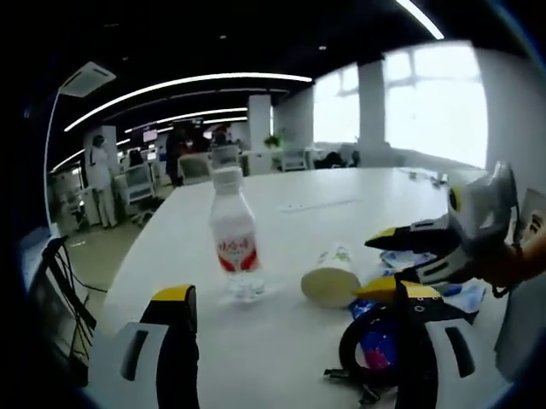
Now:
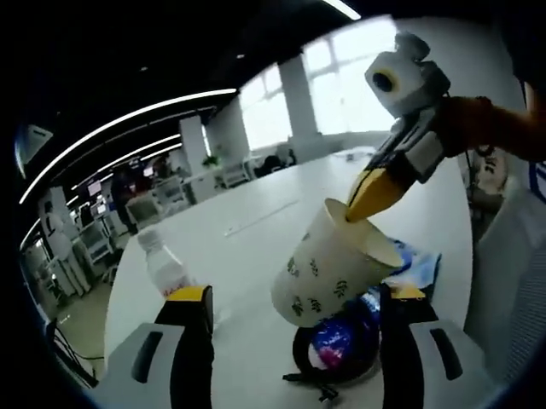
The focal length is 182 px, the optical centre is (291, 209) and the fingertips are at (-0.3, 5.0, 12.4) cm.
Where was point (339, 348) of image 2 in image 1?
[384, 350]
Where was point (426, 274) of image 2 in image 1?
[473, 303]
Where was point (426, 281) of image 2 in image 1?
[471, 308]
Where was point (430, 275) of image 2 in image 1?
[476, 304]
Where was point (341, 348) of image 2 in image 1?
[386, 352]
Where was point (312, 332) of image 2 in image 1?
[362, 331]
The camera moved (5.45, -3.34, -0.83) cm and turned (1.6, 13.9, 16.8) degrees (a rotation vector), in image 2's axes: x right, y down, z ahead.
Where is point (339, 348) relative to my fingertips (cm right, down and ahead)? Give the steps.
In image 1: (384, 350)
Lens distortion: too large to triangulate
Depth by eye: about 14.9 cm
Right of the camera: about 5.2 cm
Down from the camera: about 15.0 cm
Offset = (right, down, depth) - fingertips = (5.2, 15.0, 14.9) - (-0.3, 5.0, 12.4) = (5.5, 10.0, 2.5) cm
Would the fingertips close on that exact spot? no
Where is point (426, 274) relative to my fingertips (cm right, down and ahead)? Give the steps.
In image 1: (473, 303)
Lens distortion: too large to triangulate
Depth by eye: about 19.6 cm
Right of the camera: about 19.6 cm
Down from the camera: about 9.4 cm
Offset = (right, down, depth) - fingertips = (19.6, 9.4, 19.6) - (-0.3, 5.0, 12.4) = (19.9, 4.4, 7.2) cm
Would the fingertips close on that exact spot? no
